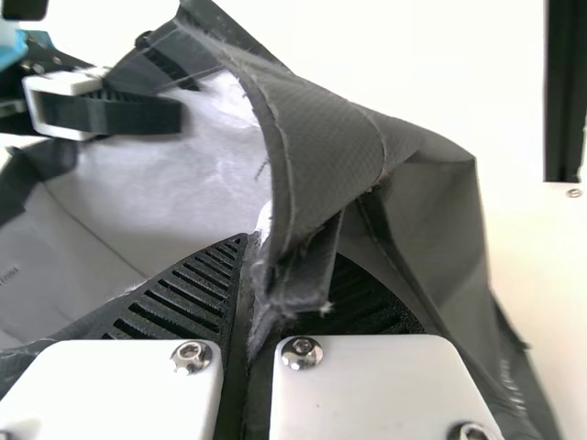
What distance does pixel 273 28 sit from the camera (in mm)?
520

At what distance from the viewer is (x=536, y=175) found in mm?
495

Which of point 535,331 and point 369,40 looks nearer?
point 535,331

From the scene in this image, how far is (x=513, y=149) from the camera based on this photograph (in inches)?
18.92

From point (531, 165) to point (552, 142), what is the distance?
0.047 metres

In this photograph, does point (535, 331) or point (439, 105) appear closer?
point (535, 331)

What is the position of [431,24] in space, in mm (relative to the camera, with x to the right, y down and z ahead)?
(157, -223, 407)

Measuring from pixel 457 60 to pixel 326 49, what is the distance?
17.4 cm

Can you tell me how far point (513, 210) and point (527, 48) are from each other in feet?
0.682

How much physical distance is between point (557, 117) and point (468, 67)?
0.119 m

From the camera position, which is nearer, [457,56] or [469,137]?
[457,56]

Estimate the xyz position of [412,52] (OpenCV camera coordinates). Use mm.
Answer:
(147, -208, 445)

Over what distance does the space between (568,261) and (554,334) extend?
0.093 meters

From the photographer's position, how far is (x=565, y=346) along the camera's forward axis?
0.365m

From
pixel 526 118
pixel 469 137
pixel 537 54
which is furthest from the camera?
pixel 469 137

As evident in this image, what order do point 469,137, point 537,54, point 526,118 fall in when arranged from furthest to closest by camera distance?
point 469,137
point 526,118
point 537,54

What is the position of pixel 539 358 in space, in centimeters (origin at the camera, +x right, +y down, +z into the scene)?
(25.4, 14.4, 36.9)

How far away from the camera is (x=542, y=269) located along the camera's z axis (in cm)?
42.2

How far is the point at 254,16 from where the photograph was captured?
517 millimetres

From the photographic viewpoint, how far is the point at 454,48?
415mm

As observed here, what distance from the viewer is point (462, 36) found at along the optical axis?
0.401 m

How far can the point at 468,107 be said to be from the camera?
1.528 ft

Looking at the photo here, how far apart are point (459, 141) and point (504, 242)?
0.154 m
